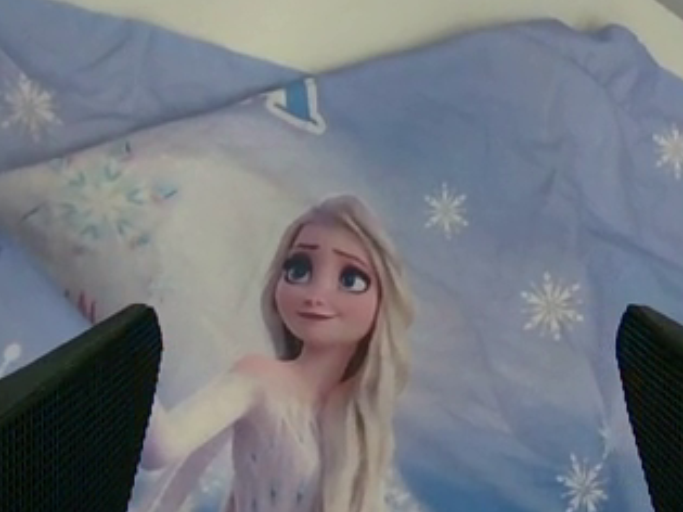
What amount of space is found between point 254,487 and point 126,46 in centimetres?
24.3

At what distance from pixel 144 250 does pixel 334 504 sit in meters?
0.17

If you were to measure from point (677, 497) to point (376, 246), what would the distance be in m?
0.38

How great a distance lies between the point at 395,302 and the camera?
0.50 metres

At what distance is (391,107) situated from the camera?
51.3 cm

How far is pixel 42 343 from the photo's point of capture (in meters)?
0.35

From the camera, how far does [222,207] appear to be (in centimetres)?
47.1

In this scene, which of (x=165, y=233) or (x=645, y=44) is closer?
(x=165, y=233)

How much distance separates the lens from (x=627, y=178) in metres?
0.59

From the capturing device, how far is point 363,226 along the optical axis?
49.4 cm

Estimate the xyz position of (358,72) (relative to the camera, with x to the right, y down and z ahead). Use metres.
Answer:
(0.011, -0.110, 0.506)

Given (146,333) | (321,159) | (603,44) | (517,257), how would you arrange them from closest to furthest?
(146,333) → (321,159) → (517,257) → (603,44)

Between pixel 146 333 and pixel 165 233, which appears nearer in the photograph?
pixel 146 333

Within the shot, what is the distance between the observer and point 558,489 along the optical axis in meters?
0.54

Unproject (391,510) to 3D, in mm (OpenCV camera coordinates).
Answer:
(29, 145, 491)

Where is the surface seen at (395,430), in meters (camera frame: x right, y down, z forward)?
(0.032, 0.100, 0.496)

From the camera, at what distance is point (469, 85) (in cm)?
53.5

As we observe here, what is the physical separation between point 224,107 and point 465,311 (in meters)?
0.19

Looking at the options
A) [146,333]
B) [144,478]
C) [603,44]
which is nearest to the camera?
[146,333]

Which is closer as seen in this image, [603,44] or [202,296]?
[202,296]

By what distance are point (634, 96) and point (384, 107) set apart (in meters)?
0.20

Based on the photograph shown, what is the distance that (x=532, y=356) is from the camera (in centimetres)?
53.7

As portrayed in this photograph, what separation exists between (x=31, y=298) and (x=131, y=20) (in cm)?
17.9
